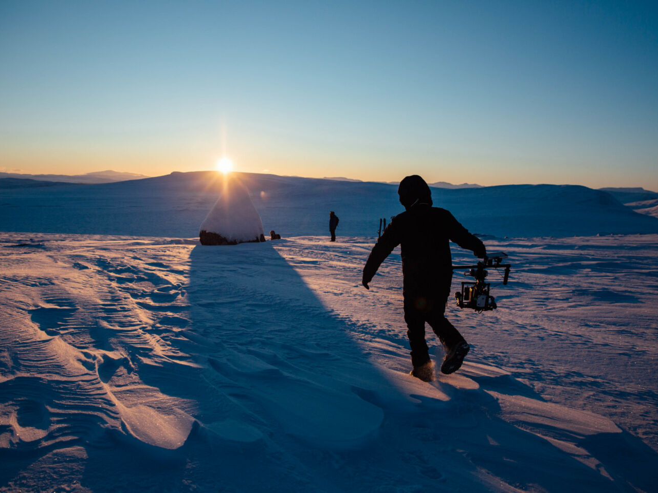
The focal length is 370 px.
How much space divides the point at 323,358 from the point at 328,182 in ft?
212

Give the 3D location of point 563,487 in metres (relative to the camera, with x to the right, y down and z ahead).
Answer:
(1.15, 1.19, 1.78)

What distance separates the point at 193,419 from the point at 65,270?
18.4ft

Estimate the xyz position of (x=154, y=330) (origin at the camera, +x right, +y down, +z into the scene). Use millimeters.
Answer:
(-1744, 848, 3701)

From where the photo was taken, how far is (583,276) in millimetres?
7301

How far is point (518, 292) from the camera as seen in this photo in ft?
20.0

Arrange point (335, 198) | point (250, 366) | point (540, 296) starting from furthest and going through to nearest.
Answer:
1. point (335, 198)
2. point (540, 296)
3. point (250, 366)

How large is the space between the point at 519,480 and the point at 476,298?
1596mm

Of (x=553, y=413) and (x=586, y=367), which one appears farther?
(x=586, y=367)

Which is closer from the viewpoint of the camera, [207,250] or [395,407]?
[395,407]

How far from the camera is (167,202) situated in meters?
39.9

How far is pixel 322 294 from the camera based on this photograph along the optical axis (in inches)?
224

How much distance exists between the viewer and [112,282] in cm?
576

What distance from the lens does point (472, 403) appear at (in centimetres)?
249

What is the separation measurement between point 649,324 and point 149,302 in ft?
20.2

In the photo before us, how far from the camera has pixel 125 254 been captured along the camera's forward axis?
347 inches

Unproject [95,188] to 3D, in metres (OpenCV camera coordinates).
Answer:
(-35.98, -8.99, 57.04)

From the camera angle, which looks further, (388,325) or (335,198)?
(335,198)

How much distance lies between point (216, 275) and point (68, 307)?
106 inches

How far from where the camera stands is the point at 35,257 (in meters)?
7.78

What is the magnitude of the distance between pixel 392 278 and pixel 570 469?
17.8 feet

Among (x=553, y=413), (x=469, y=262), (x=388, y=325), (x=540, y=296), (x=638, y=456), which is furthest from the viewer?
(x=469, y=262)

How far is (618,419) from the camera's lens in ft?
7.64
